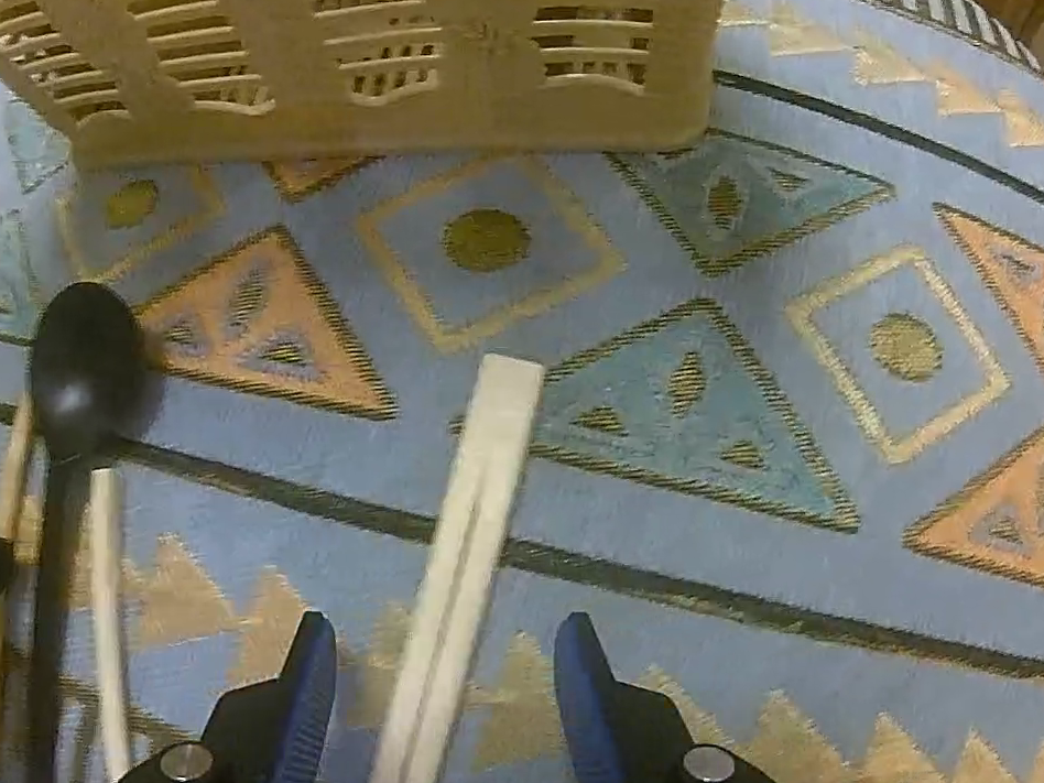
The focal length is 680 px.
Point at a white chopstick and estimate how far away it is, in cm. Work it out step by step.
Position in the image: (504, 400)
Edge pixels: (381, 733), (445, 750)
Apparent size = √((445 - 381)² + (750 - 733)²) = 66 px
True size ≈ 1.4 cm
Distance = focal length · true size / apparent size = 680 · 1.4 / 66 = 14.4 cm
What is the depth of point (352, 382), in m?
0.148
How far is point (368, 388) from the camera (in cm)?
14.7
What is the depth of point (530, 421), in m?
0.139
